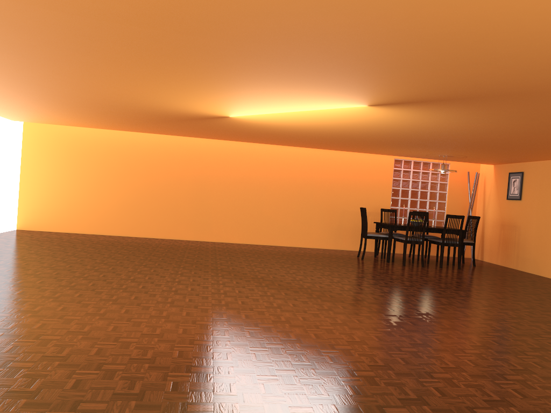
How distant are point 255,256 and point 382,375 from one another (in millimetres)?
4329

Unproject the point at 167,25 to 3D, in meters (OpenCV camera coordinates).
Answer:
(-0.56, -0.93, 2.45)

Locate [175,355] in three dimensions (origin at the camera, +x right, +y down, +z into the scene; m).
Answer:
(-0.53, 0.79, 2.53)

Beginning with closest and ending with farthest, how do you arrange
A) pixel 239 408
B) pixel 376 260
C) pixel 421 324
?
1. pixel 239 408
2. pixel 421 324
3. pixel 376 260

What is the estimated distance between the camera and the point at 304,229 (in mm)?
8435

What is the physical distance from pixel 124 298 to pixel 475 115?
332 centimetres

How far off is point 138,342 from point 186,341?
275mm

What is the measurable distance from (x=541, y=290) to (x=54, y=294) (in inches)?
207

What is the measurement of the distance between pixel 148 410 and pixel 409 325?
223 cm

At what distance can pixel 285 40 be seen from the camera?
8.32 ft

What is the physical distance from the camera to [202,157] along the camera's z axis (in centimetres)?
815

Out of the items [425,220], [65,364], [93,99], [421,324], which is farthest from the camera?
[425,220]

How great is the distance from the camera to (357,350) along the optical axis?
2.85m

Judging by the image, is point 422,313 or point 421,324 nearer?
point 421,324

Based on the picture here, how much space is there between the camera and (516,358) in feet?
9.64

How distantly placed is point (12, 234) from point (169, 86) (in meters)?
4.59

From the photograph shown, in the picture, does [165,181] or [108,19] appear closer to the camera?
[108,19]

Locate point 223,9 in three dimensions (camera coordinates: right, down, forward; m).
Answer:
(-0.24, -0.90, 2.17)

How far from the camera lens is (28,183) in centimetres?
779

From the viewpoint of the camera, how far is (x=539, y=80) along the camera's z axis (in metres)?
2.92

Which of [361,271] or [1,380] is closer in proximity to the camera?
[1,380]

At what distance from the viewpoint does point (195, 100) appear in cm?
449

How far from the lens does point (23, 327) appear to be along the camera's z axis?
2804 mm
